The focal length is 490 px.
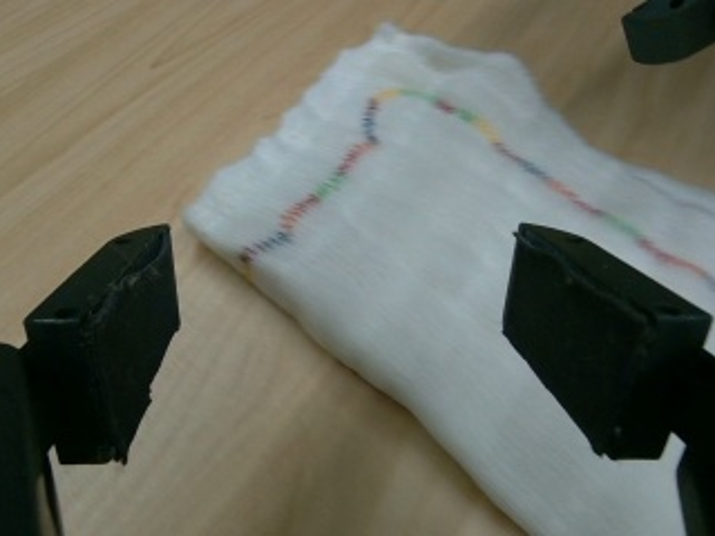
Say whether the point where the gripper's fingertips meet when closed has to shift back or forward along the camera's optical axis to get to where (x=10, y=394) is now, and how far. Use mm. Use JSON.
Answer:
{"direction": "back", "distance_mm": 50}

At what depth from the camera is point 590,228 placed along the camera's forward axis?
0.578ft

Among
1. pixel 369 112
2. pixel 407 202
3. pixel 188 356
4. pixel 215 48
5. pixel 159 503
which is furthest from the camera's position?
pixel 215 48

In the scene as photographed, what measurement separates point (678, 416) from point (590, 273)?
0.078 ft

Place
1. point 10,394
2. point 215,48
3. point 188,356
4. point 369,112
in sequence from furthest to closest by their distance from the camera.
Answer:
point 215,48 > point 369,112 > point 188,356 > point 10,394

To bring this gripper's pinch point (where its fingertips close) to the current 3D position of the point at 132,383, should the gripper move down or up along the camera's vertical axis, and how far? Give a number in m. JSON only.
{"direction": "down", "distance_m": 0.024}

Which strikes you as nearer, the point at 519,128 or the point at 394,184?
the point at 394,184

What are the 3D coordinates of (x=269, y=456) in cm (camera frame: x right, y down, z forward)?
(-2.6, 5.4, 13.8)

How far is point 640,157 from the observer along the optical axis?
0.663 feet

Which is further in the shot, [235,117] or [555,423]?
[235,117]

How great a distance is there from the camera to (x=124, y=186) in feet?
0.590

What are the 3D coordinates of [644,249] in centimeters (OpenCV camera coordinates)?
(9.7, -0.6, 17.4)

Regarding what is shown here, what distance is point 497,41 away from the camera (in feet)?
0.763

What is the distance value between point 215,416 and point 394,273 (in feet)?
0.231

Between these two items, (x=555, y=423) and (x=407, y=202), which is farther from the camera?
(x=407, y=202)

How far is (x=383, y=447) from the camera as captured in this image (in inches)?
5.57

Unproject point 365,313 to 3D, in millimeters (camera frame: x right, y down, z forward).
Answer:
(2, 14, 150)

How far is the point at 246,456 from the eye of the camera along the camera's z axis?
13.7 centimetres

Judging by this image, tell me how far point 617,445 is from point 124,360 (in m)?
0.079

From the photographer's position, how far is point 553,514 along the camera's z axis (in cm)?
13.3

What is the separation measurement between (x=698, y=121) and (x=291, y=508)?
219 mm

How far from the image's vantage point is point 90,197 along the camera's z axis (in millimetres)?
176

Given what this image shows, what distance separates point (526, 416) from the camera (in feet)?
0.449

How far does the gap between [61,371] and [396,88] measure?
7.05 inches

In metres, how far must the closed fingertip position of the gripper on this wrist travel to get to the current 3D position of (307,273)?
0.047

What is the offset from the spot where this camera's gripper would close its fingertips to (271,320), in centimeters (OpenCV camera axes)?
(-2.3, 2.2, 5.0)

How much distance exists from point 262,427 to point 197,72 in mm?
159
